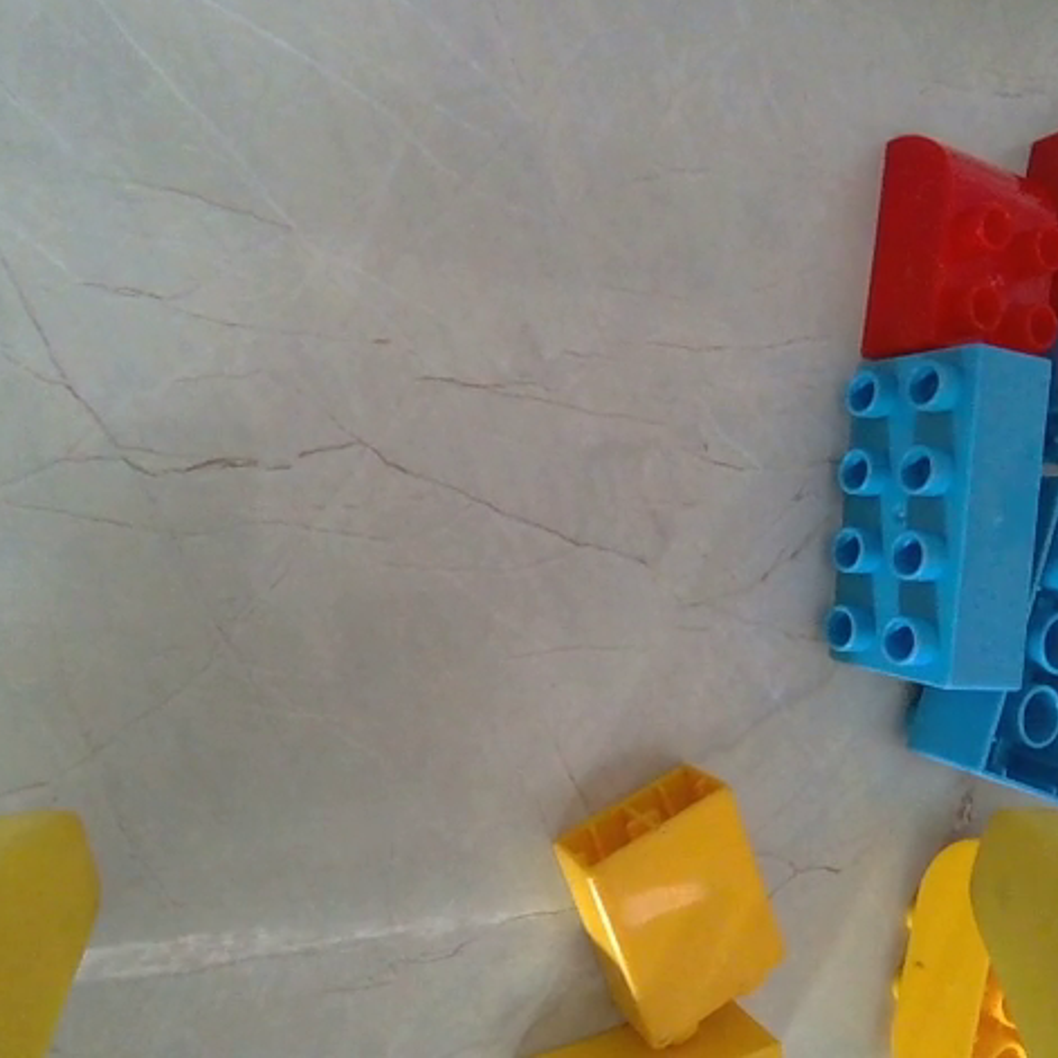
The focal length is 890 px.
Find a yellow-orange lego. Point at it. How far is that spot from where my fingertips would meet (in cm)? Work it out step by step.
Where the fingertips would meet: at (533, 855), depth ~ 9.3 cm
Yellow-orange lego: at (661, 872), depth ~ 15.6 cm
Forward = object depth - fingertip depth = 15.6 - 9.3 = 6.3 cm
Right of the fingertips ~ 2.3 cm
Down from the fingertips ~ 2.7 cm
Straight-line distance = sqrt(forward**2 + right**2 + down**2) = sqrt(6.3**2 + 2.3**2 + 2.7**2) = 7.2 cm
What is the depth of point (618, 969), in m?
0.16
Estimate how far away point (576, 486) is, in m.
0.16
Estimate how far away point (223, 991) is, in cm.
14.2
